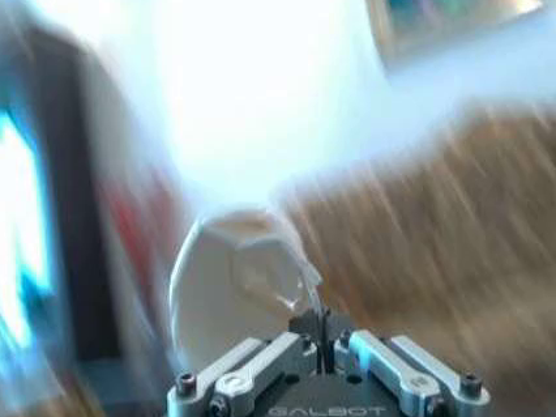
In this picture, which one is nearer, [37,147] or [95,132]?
[37,147]

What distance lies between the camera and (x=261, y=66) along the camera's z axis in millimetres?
1786

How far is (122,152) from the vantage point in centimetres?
204.8

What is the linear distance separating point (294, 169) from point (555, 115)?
926 millimetres

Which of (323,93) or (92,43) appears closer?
(323,93)

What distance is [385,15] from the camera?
61.85 inches

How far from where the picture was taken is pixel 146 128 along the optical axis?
6.546 feet

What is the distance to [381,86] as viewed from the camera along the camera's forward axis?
161.3 cm

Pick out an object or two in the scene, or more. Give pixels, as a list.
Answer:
- white paper cup [236, 283]

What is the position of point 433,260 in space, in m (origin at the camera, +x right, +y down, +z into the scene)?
(0.498, 0.123, 1.343)

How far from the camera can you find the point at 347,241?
1447 mm

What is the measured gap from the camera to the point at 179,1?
1.92m

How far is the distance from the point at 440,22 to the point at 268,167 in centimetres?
79.1

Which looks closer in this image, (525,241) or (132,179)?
(525,241)

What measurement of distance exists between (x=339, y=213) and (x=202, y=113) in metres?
0.77

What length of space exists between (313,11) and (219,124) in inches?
21.36

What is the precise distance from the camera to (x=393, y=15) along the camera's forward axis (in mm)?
1560

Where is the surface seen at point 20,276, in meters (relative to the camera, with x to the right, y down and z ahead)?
(-1.218, 0.238, 2.047)
